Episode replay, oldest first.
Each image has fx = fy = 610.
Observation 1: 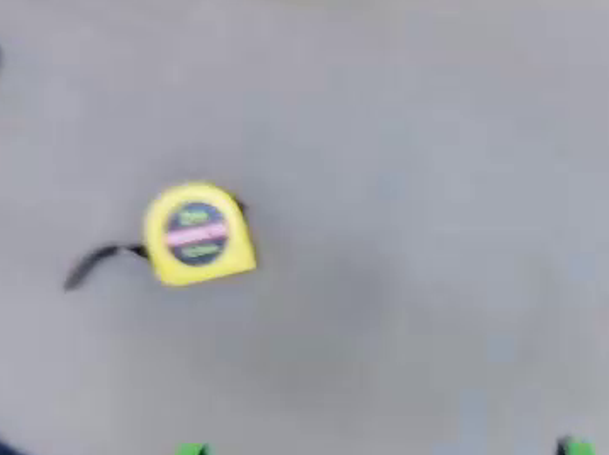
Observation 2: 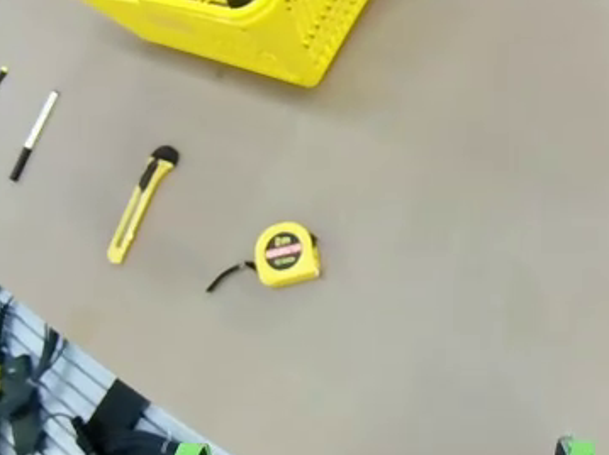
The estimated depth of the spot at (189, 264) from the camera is 65 centimeters.
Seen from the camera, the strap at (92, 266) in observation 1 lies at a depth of 38 centimeters.
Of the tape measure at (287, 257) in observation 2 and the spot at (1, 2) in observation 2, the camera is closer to the tape measure at (287, 257) in observation 2.
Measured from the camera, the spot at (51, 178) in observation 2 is 77 centimeters away.
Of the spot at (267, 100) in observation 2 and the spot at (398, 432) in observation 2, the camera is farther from the spot at (267, 100) in observation 2.
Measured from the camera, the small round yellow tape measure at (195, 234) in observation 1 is 36 centimeters away.
